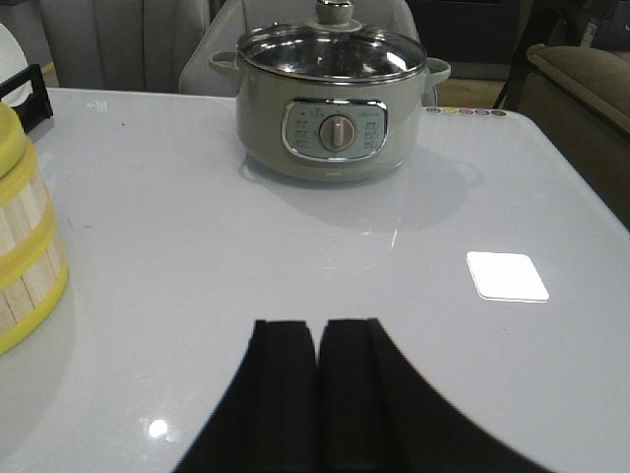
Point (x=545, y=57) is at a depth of 150 cm.
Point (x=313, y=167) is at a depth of 58 cm.
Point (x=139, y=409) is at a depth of 35 cm.
